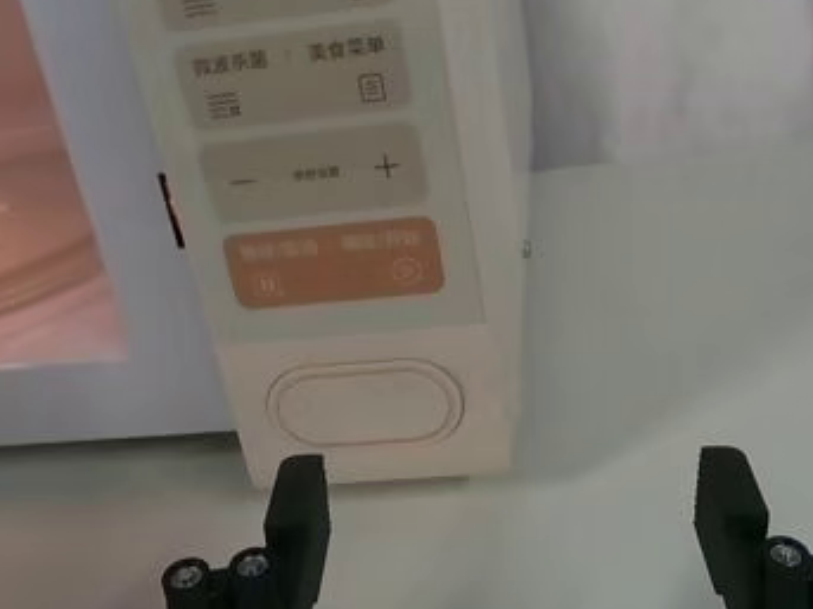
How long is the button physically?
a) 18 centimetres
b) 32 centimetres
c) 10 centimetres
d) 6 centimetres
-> d
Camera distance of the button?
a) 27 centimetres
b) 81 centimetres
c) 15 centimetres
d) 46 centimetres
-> a
